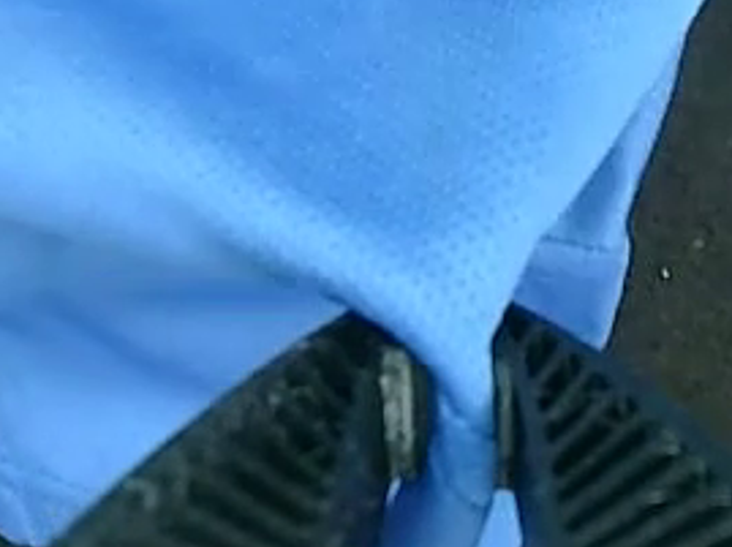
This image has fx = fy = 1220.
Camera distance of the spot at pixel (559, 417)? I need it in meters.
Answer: 0.112 m
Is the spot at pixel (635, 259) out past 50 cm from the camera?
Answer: Nope
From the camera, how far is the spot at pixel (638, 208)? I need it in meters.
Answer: 0.218 m
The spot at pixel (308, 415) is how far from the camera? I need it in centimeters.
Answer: 11.3 cm
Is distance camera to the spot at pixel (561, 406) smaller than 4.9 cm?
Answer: Nope
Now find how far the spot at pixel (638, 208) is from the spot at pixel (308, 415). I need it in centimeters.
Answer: 12.1 cm
